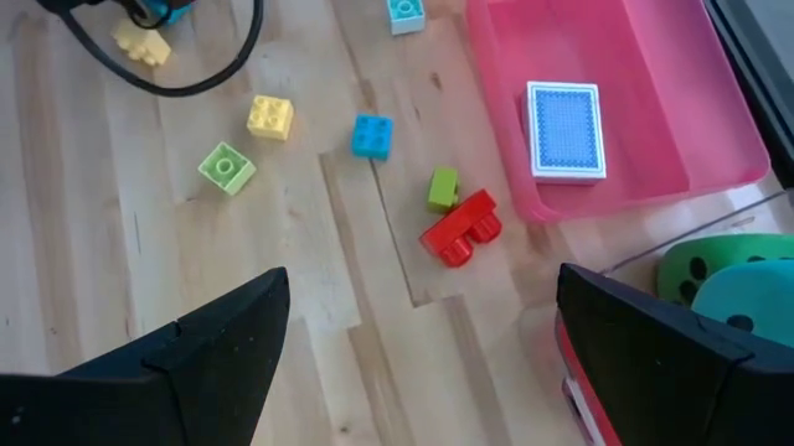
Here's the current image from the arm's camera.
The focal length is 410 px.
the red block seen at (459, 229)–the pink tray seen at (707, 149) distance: 23.5 cm.
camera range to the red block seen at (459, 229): 32.0 cm.
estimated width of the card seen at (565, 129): 6.3 cm.
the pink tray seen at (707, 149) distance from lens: 35.0 cm.
